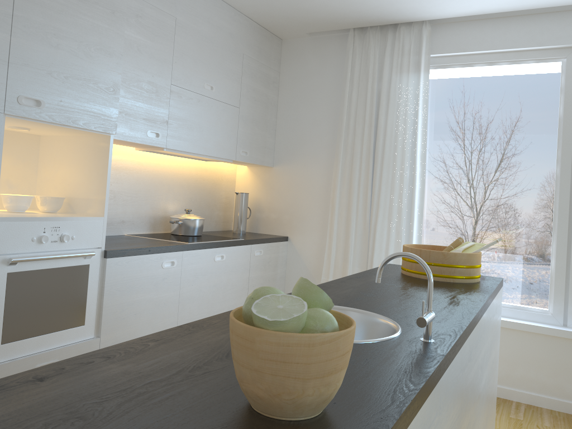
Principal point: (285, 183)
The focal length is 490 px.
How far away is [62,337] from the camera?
7.73ft

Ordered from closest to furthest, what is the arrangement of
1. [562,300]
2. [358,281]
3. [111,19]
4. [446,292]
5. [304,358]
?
[304,358]
[446,292]
[358,281]
[111,19]
[562,300]

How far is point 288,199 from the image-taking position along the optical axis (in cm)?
433

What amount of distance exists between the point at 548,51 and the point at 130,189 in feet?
10.2

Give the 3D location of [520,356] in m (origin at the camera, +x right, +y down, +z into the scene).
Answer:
(1.61, 1.19, 3.41)

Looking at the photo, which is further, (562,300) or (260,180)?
(260,180)

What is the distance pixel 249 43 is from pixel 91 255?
2.24 meters

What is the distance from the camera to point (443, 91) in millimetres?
3850

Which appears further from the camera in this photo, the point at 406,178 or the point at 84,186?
the point at 406,178

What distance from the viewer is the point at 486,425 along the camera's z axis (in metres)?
2.10

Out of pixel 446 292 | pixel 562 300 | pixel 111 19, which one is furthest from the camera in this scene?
pixel 562 300

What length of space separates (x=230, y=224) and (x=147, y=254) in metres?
1.77

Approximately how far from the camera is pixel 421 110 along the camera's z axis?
3781 millimetres

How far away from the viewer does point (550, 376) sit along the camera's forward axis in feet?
10.9

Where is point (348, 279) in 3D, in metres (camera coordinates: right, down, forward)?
(0.27, 0.42, 2.14)

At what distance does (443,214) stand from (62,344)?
108 inches

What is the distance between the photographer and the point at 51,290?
229cm

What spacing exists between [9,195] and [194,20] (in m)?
1.70

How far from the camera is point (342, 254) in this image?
3.98 m

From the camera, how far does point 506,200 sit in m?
3.59

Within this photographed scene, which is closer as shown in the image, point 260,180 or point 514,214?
point 514,214

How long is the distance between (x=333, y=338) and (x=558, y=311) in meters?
3.26

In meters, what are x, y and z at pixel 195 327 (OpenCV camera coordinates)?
(-0.22, 0.36, 1.22)
